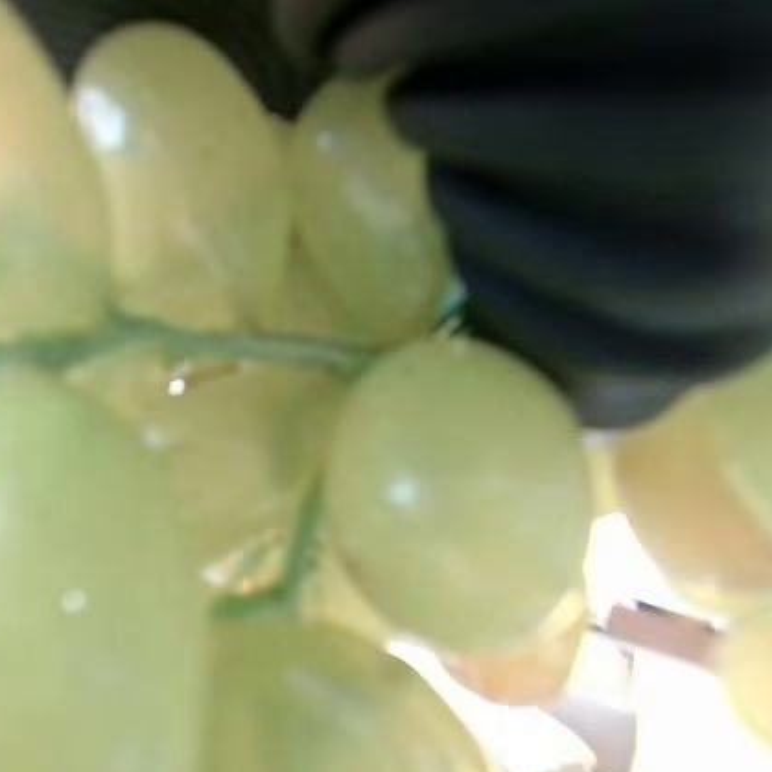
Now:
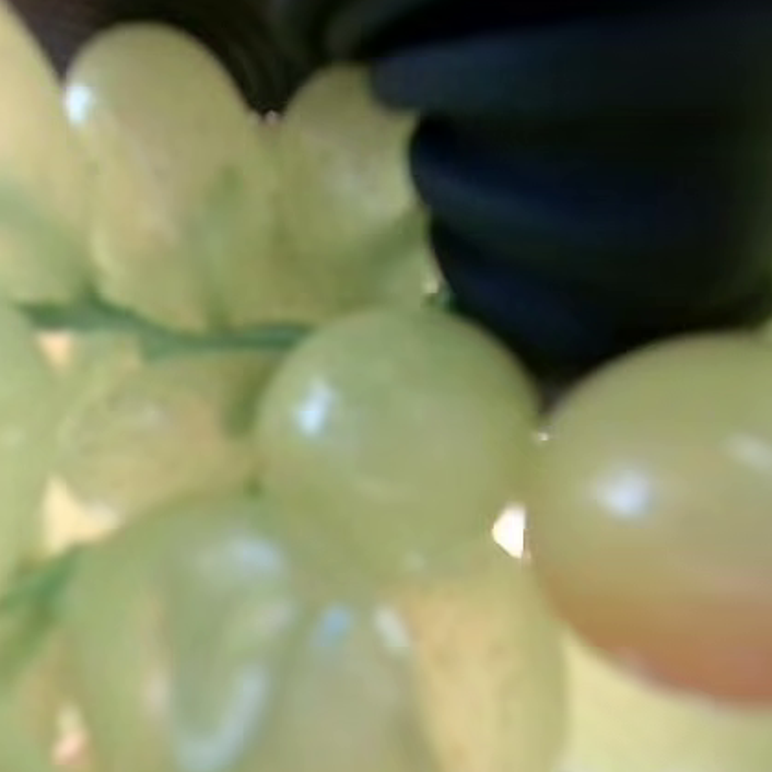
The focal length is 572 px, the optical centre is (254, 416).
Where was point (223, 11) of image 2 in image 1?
on the gripper
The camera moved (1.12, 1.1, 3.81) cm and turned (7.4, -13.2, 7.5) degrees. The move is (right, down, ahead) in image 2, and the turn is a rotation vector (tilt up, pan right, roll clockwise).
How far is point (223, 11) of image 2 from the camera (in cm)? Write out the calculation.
Match in image 1: it moves with the camera, so can't triangulate
Depth by eye: about 6.4 cm
